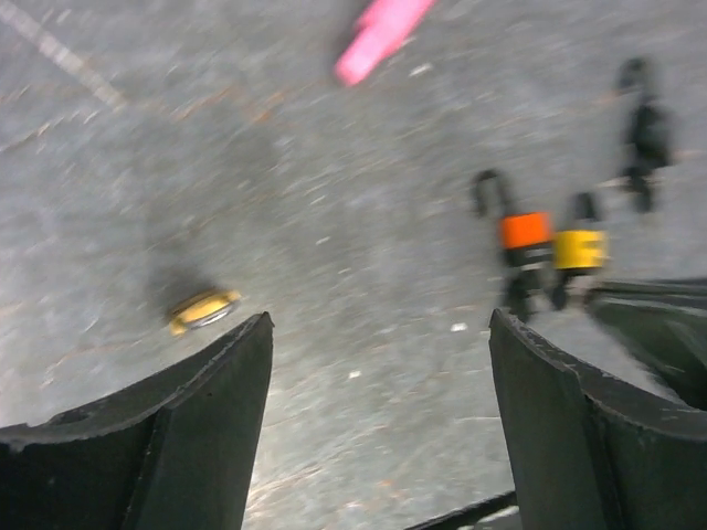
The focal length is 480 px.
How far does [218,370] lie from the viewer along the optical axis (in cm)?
10.1

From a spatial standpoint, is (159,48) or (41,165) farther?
(159,48)

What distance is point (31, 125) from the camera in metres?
0.26

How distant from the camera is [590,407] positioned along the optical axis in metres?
0.08

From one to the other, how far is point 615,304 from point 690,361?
4.5 cm

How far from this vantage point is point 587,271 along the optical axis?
1.389 feet

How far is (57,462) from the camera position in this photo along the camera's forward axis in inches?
2.10

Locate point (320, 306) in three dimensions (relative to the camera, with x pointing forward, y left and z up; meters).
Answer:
(0.328, 0.022, -0.028)

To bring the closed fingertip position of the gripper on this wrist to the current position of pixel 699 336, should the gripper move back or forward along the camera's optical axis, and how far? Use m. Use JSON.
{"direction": "forward", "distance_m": 0.042}

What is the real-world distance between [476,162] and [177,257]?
9.62 inches

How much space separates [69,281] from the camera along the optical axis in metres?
0.26

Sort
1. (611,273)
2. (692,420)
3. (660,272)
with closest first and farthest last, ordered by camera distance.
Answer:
1. (692,420)
2. (611,273)
3. (660,272)

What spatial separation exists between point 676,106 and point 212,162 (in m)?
0.54

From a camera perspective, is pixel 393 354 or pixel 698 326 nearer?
pixel 698 326

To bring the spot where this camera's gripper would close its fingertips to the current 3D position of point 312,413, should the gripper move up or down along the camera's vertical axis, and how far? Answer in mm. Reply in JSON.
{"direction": "down", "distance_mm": 81}

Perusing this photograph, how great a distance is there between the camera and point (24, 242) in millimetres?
254

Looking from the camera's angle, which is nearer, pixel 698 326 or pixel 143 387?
pixel 143 387

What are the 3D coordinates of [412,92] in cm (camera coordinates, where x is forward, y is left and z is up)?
(36.2, -4.5, 13.2)

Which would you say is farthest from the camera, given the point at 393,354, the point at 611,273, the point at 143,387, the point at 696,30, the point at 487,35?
the point at 696,30

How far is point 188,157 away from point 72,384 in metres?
0.14

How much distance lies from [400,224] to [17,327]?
23.8 cm

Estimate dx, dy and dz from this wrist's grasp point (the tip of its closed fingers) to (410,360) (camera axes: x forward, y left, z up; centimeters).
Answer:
(21.3, -3.5, -5.4)

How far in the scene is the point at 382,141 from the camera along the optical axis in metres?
0.35

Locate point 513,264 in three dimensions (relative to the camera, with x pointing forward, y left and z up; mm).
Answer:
(391, -134, 0)

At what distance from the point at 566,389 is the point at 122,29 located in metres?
0.29

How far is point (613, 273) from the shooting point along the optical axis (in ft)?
1.57

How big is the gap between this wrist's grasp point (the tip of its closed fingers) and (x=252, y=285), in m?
0.17
